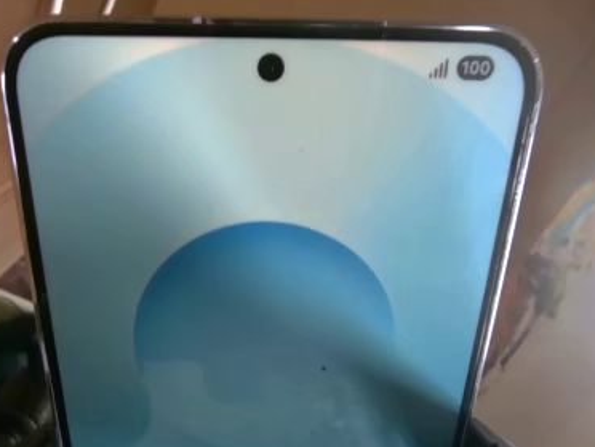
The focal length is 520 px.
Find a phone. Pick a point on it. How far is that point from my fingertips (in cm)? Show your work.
Where the fingertips would meet: at (254, 446), depth ≈ 9.5 cm
Phone: at (271, 165), depth ≈ 7.4 cm
Forward = object depth - fingertip depth = 7.4 - 9.5 = -2.1 cm
Right of the fingertips ≈ 0.3 cm
Down from the fingertips ≈ -4.7 cm
Straight-line distance = sqrt(forward^2 + right^2 + down^2) = sqrt((-2.1)^2 + 0.3^2 + (-4.7)^2) = 5.2 cm
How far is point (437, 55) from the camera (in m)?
0.068
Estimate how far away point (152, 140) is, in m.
0.072
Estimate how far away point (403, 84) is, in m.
0.070
